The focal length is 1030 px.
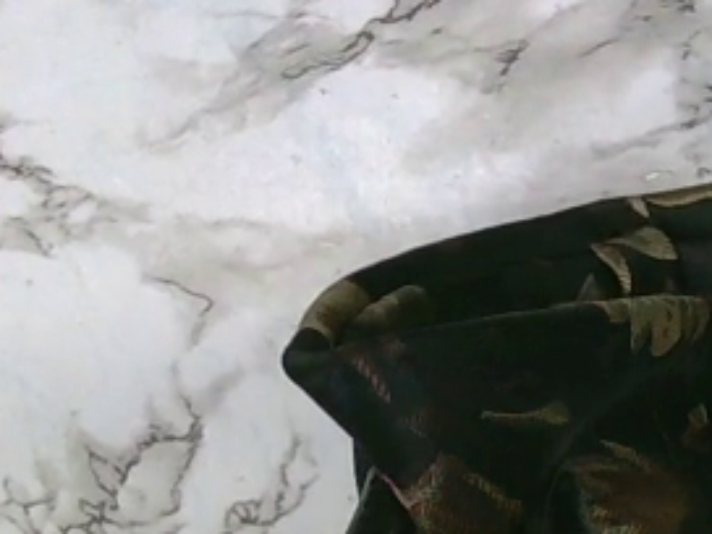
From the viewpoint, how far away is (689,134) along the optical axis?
0.632 ft

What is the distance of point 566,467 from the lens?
137 millimetres

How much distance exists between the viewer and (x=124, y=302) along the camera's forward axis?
0.241m

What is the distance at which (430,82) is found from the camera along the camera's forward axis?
21.2 cm

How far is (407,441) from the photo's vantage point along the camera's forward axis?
0.396 feet

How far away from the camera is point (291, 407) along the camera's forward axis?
227 mm

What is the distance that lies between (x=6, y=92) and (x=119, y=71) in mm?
29

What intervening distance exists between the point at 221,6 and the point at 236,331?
0.068 meters

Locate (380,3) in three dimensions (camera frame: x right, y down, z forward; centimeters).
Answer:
(0.6, -5.3, 21.5)

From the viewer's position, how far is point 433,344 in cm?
12.4

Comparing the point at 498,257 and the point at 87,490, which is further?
the point at 87,490

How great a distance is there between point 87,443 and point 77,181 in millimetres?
59

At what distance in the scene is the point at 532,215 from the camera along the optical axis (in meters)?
0.205

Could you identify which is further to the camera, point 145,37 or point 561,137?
point 145,37

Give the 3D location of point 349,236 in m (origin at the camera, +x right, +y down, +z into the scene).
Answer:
(-0.001, -0.006, 0.220)

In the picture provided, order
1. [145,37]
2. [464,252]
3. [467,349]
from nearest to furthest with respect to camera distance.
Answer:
[467,349]
[464,252]
[145,37]

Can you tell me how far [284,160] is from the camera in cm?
22.5

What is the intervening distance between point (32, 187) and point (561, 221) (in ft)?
0.404

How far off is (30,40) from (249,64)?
5.3cm

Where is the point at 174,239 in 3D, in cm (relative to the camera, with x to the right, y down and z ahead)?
(-3.9, -0.5, 23.5)

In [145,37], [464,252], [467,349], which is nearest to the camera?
[467,349]

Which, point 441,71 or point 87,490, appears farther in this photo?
point 87,490
